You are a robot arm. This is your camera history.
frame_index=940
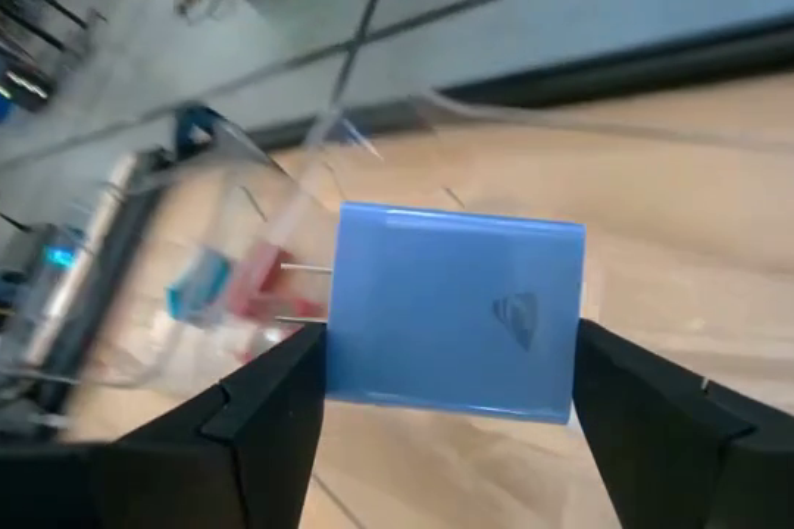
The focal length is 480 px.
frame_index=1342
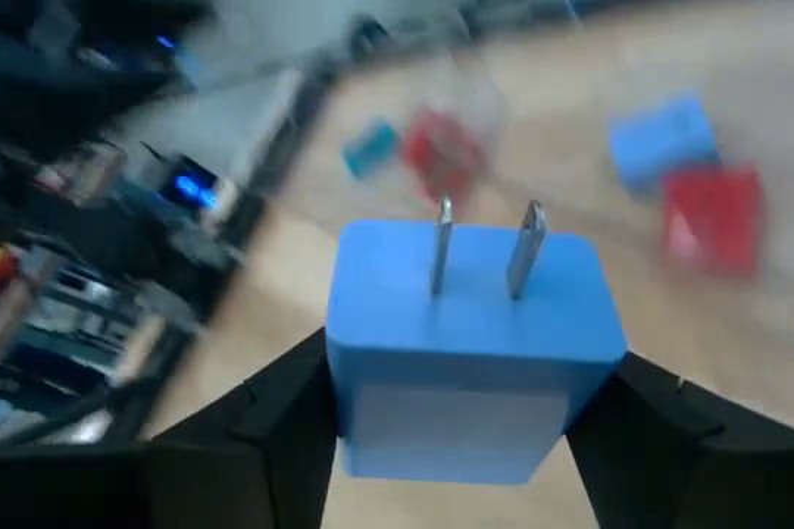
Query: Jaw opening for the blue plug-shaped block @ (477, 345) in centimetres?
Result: 4.7 cm
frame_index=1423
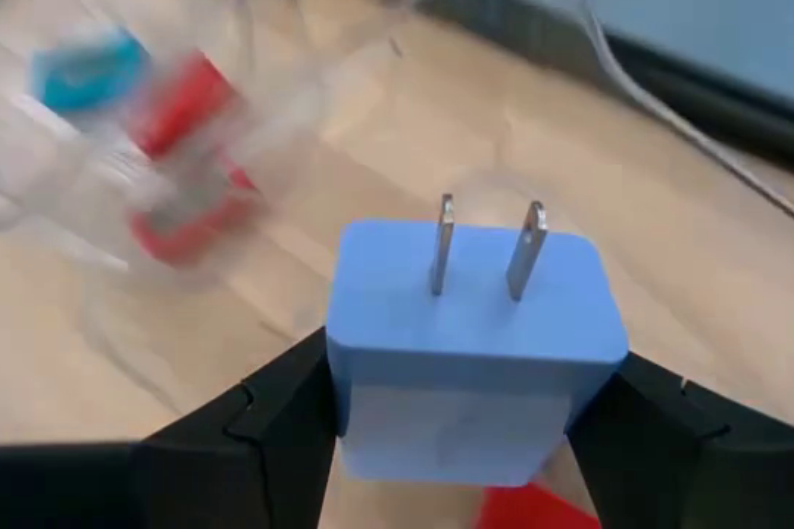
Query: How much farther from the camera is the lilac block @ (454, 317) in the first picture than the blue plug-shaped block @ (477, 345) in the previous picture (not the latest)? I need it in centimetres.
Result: 2.9 cm
